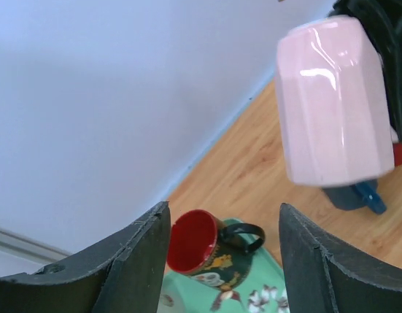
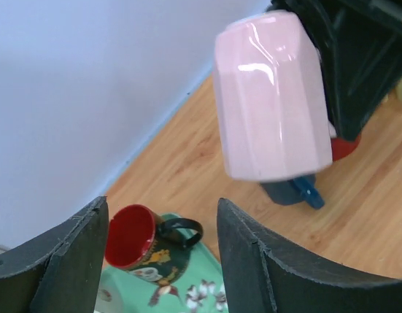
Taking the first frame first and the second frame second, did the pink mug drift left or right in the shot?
left
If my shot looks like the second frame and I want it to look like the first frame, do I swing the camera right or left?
left
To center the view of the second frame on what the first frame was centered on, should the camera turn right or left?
left
